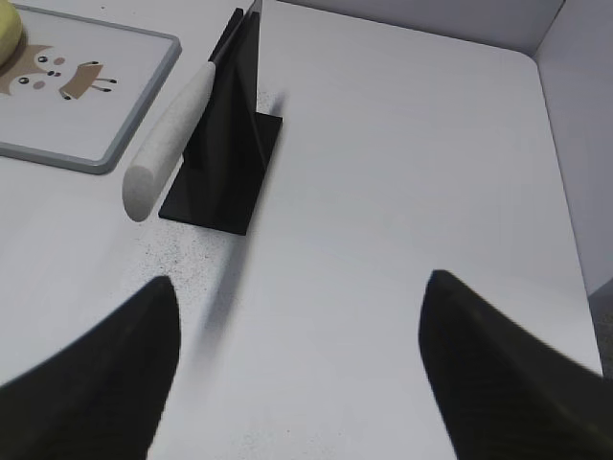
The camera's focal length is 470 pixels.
(1) Depth estimate for the stand @ (225,187), please.
A. 43 centimetres
B. 79 centimetres
Solution: A. 43 centimetres
(2) Tell me if the stand @ (225,187) is further right than the fingers.
A. Yes
B. No
Solution: B. No
